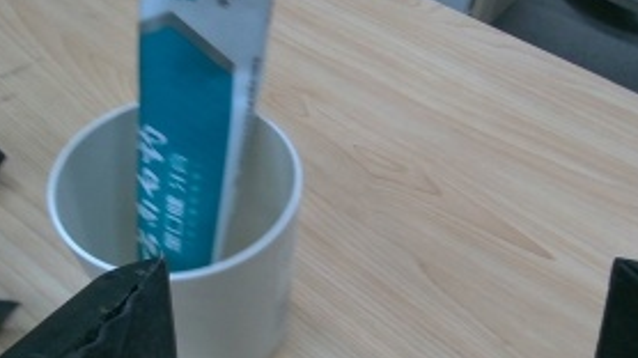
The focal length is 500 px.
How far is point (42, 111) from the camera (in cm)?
30.3
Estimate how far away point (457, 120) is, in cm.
33.2
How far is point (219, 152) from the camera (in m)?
0.163
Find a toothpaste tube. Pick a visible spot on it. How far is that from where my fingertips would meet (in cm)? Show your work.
Where the fingertips would meet: at (382, 276), depth ≈ 11.2 cm
Toothpaste tube: at (203, 24), depth ≈ 14.2 cm
Ahead = object depth − fingertip depth = 14.2 − 11.2 = 3.0 cm
Right of the fingertips ≈ -4.9 cm
Down from the fingertips ≈ -7.0 cm
Total distance = √(ahead² + right² + down²) = √(3.0² + (-4.9)² + (-7.0)²) = 9.1 cm
